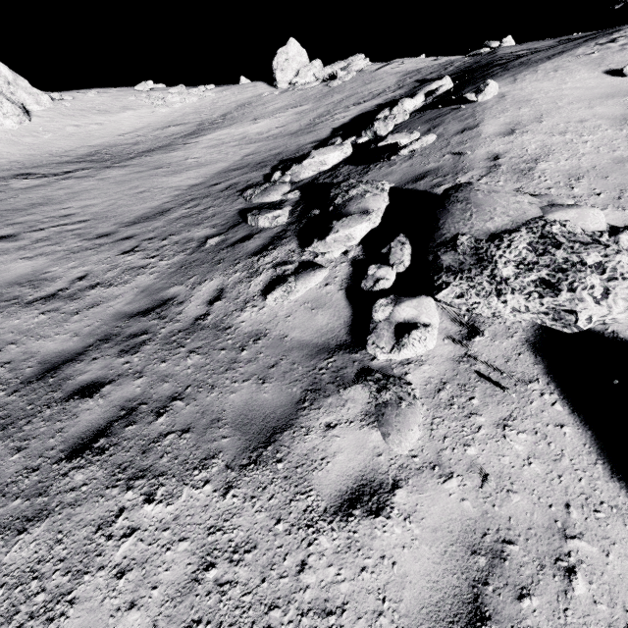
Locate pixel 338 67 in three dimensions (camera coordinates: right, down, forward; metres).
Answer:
(1.93, -19.78, 25.17)

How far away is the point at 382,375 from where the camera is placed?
12.3 ft

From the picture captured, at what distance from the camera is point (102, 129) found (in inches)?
990

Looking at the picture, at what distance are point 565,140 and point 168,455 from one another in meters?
8.79

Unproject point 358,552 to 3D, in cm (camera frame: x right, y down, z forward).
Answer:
(36, 195, 256)

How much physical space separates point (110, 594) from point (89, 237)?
9.72 meters

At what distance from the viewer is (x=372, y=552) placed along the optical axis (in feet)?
8.36

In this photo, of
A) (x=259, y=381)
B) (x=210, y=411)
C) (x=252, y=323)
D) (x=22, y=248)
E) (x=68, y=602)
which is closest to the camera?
(x=68, y=602)

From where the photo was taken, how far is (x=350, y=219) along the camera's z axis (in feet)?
18.0

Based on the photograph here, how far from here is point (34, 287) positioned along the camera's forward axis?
7.38 metres

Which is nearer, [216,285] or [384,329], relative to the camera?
[384,329]

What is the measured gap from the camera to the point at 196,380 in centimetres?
428

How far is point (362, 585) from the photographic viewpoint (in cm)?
241

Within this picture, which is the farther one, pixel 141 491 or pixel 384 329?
pixel 384 329

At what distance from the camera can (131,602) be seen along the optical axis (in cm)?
251

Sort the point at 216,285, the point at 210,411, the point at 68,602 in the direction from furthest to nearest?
the point at 216,285 → the point at 210,411 → the point at 68,602

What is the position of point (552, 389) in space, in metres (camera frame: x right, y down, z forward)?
(2.49, 0.78, 3.27)

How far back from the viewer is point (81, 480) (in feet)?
11.0

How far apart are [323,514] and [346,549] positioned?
31 cm

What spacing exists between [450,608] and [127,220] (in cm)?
1201

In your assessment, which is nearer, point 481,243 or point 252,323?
point 481,243

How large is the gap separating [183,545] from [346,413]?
1.90 m

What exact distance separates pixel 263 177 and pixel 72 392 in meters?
9.00
